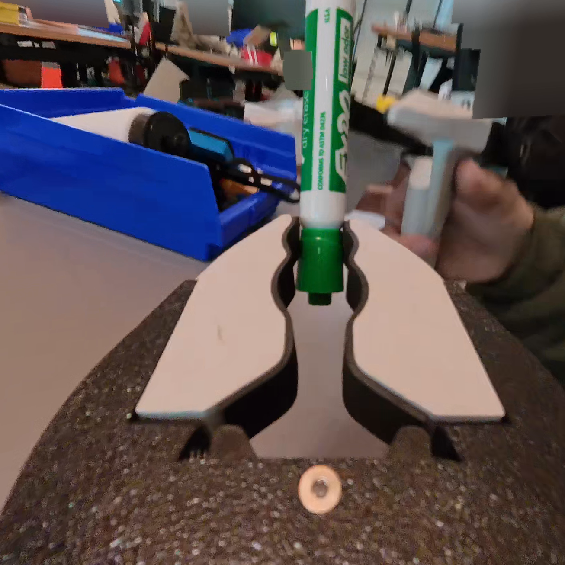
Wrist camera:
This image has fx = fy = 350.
I'm trying to tell which is farther from the camera, the grey table seen at (20, 284) or the point at (165, 500).
=> Between the grey table seen at (20, 284) and the point at (165, 500), the one lying at greater depth is the grey table seen at (20, 284).
How far from the camera would you say the blue bin seen at (96, 171) is?
=> From the lens, the blue bin seen at (96, 171) is about 344 millimeters away.
how far away is the point at (479, 261) from the camera in this shot
=> The point at (479, 261) lies at roughly 222 millimeters from the camera.
